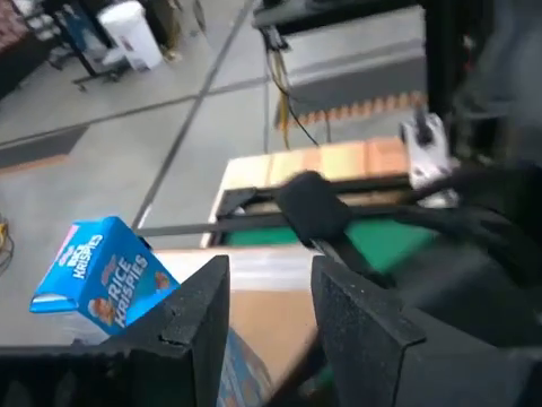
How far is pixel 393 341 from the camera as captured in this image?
6.2cm

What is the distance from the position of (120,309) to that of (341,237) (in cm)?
15.5

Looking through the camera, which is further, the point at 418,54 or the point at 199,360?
the point at 418,54

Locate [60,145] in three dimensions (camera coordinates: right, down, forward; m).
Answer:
(-1.856, -0.513, 3.055)

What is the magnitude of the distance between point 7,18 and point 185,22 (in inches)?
93.61

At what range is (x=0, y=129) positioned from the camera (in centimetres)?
386.0

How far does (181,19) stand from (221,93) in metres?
1.98

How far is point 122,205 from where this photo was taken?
7.062ft

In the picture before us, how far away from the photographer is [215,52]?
333.6cm

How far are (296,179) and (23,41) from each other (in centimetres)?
582.0

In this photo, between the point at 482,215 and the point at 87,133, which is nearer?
the point at 482,215

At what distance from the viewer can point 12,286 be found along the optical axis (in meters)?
1.94

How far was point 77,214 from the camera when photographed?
2232 millimetres

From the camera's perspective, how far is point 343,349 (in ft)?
0.27

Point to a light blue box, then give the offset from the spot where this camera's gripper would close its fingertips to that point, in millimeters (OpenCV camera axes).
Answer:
(105, 282), offset (-108, 31, 118)

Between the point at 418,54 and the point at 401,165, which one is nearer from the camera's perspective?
the point at 401,165

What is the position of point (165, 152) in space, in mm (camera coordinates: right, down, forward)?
(-716, -346, 2417)

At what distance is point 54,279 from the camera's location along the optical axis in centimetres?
21.4
